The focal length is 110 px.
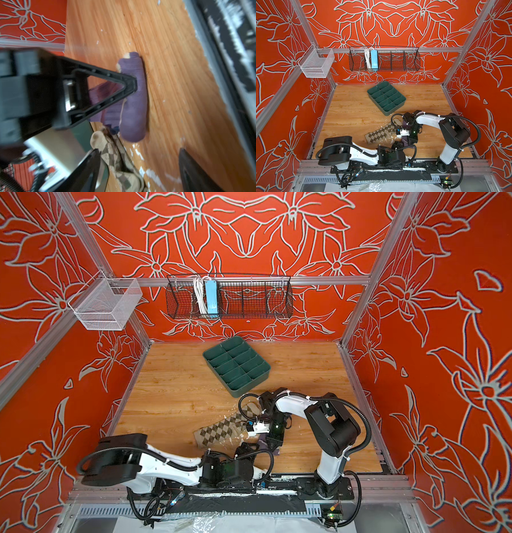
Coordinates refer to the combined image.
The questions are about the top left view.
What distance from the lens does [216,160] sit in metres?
0.082

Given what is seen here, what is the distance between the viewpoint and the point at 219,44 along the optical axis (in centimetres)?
7.0

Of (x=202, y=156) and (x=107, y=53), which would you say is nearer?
(x=202, y=156)

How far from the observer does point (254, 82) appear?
5.9cm

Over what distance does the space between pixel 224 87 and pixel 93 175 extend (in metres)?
0.120

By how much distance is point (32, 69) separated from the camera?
8.4 cm

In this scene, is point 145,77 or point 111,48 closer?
point 145,77

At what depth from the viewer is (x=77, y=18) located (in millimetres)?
345

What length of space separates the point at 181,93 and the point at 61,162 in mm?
133

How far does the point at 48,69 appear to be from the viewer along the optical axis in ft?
0.310

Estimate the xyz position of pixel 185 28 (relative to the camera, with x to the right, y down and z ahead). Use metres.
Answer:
(0.048, -0.052, 0.084)

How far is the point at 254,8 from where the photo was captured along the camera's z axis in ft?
0.177

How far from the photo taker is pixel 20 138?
0.082 metres

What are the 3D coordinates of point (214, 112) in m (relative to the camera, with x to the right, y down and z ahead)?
(0.067, 0.012, 0.077)

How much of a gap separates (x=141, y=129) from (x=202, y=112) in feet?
0.225

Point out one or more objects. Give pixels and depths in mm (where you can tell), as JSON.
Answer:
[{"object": "purple sock", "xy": [133, 99], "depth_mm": 127}, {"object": "argyle sock", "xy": [115, 163]}]

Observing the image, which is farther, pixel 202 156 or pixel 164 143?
pixel 164 143

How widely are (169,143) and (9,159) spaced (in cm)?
21.5
